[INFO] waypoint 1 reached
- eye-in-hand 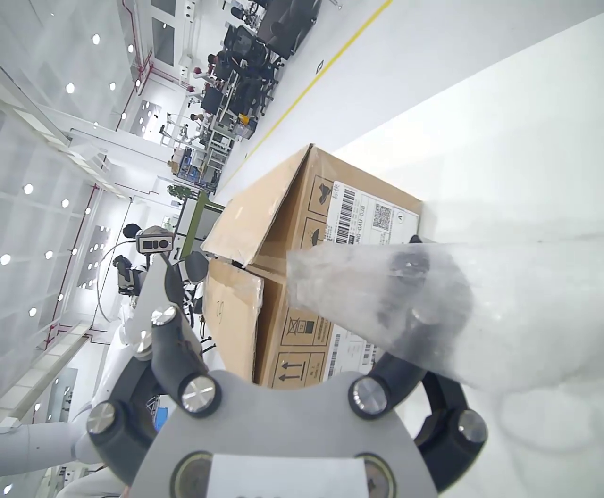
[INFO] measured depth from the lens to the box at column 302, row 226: 0.19 metres
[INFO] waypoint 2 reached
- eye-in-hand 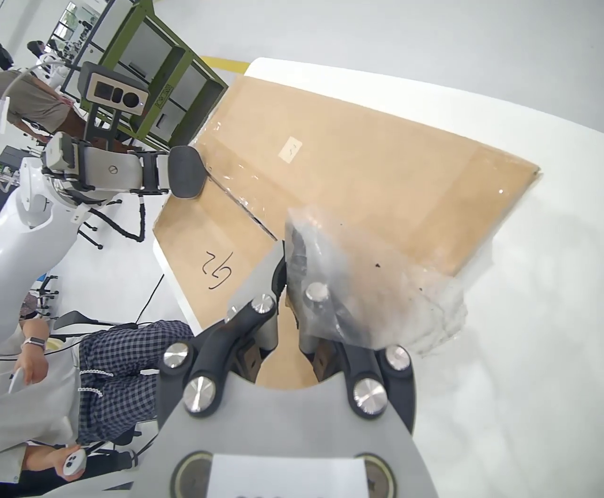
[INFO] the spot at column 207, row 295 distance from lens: 0.23 metres
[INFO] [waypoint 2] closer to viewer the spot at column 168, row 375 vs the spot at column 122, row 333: the spot at column 168, row 375
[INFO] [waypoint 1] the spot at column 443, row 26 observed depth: 1.05 metres
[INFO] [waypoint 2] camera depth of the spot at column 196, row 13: 2.57 metres
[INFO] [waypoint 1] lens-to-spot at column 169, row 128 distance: 5.88 metres
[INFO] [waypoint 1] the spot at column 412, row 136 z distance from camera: 0.29 metres
